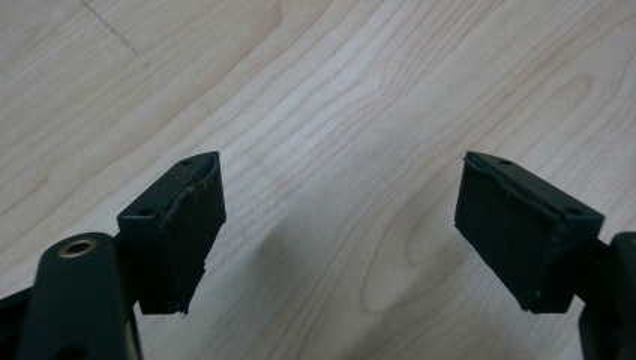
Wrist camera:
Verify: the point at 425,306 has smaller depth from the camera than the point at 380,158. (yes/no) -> Yes.
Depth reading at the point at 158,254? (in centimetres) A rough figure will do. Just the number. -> 7
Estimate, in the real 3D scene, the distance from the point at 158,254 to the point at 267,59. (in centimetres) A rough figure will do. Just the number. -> 11
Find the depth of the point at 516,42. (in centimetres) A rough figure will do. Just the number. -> 14
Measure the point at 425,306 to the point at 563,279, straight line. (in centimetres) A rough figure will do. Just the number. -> 4
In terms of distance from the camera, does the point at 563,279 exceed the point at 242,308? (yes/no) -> No.
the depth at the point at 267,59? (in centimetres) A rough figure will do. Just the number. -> 15
